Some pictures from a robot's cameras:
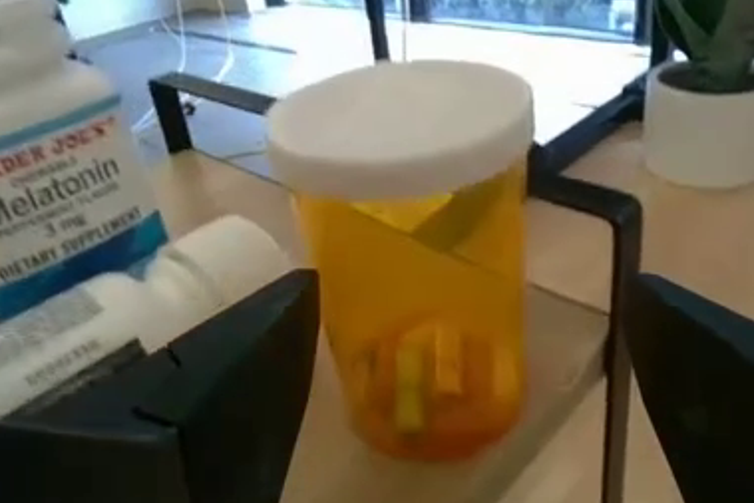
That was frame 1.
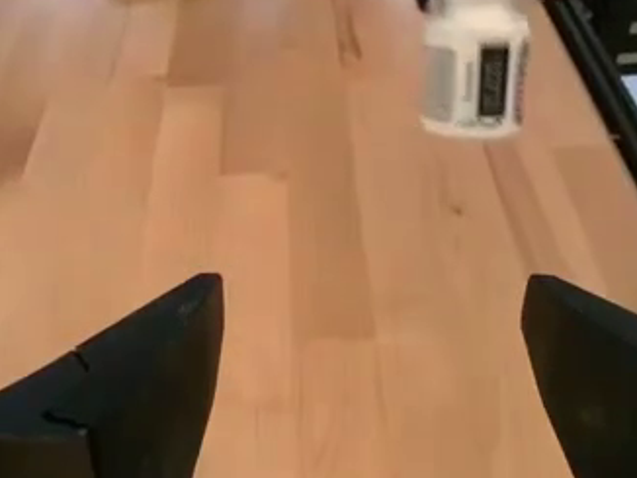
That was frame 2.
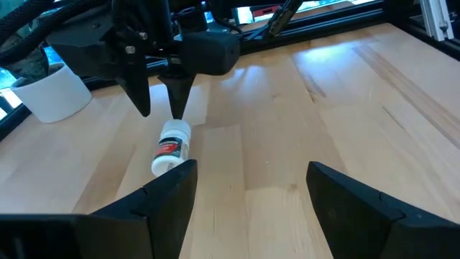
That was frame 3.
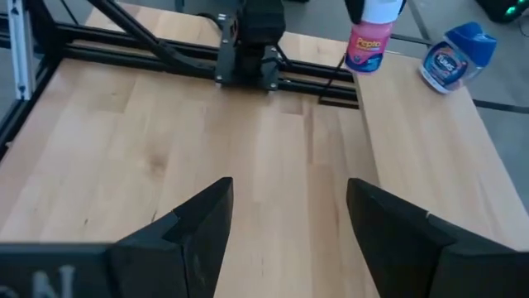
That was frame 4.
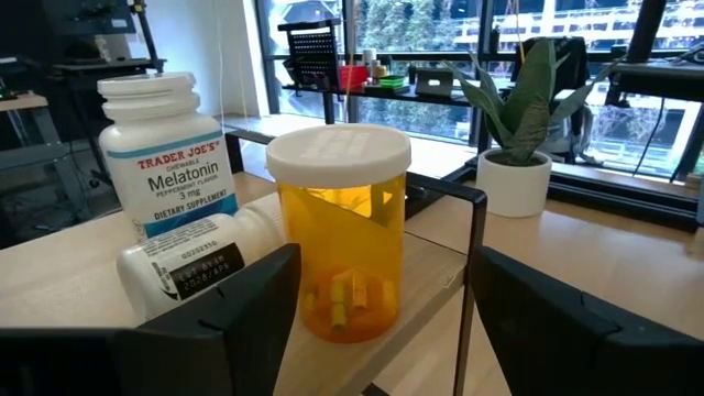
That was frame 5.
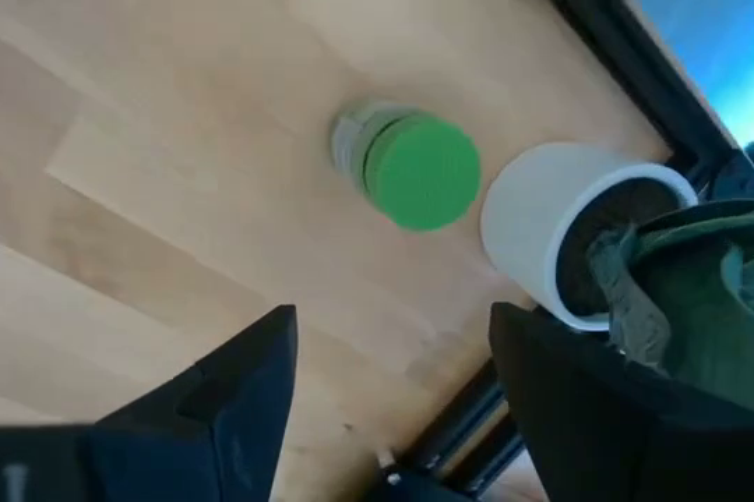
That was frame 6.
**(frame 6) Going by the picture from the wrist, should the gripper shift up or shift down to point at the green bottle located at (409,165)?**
Looks like up.

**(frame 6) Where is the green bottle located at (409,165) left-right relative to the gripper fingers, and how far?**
14 millimeters right or so.

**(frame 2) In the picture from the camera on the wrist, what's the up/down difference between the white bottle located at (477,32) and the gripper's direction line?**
36 millimeters up.

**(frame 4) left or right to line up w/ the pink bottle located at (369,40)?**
Easy: right.

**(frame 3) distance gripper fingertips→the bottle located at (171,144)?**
Around 157 millimeters to the bottle located at (171,144).

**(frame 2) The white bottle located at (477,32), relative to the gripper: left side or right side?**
It's right for the white bottle located at (477,32).

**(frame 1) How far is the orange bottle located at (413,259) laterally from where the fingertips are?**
Best guess: 11 millimeters left.

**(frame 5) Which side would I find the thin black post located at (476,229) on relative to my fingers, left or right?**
The answer is right.

